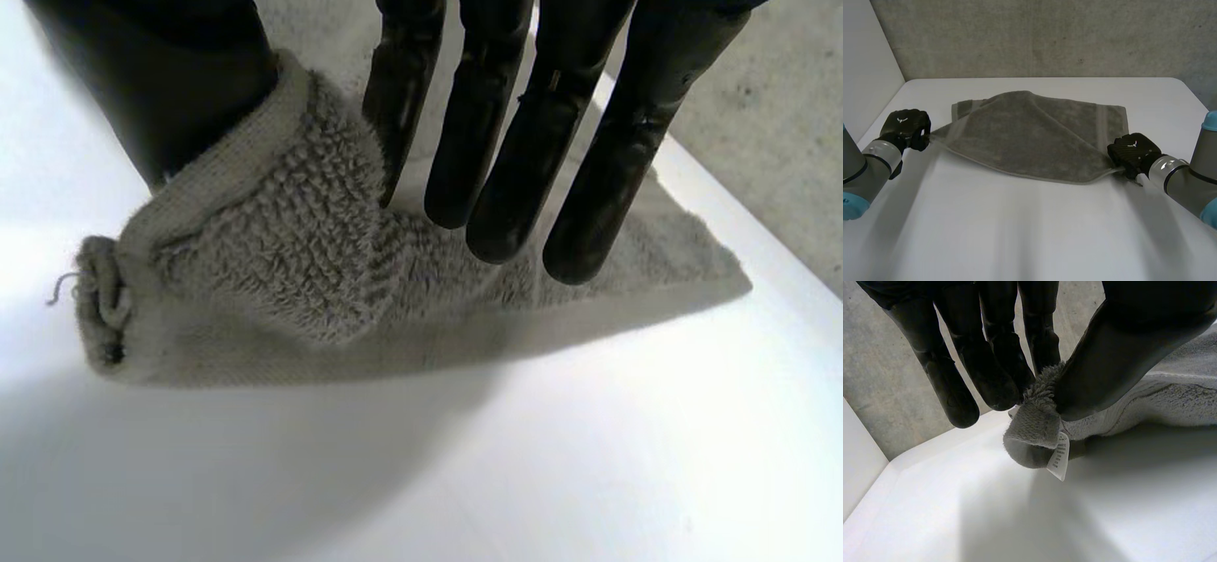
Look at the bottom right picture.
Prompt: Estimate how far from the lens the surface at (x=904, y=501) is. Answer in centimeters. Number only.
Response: 31.3

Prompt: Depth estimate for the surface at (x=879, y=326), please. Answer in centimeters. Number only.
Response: 50.4

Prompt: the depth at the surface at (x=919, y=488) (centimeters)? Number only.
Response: 33.1

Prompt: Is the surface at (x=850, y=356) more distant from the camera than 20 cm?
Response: Yes.

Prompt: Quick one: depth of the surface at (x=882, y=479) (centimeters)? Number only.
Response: 44.7

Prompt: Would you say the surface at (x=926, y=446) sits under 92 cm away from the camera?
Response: Yes.

